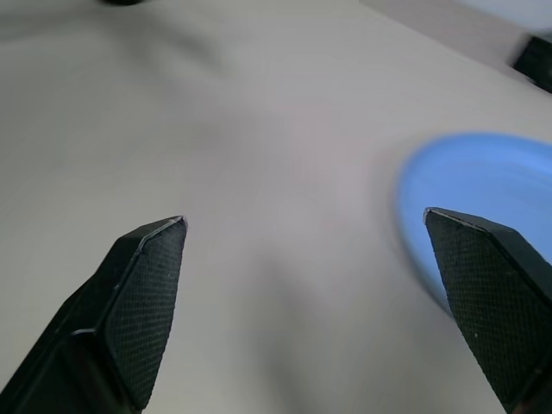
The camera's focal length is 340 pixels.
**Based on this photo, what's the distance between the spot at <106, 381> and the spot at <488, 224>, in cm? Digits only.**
8.7

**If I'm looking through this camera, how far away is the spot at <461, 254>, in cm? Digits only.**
8.3

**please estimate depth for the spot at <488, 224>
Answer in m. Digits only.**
0.078

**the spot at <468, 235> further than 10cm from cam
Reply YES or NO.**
NO.

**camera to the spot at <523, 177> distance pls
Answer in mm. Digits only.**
250

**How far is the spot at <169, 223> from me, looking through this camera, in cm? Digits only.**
9.2

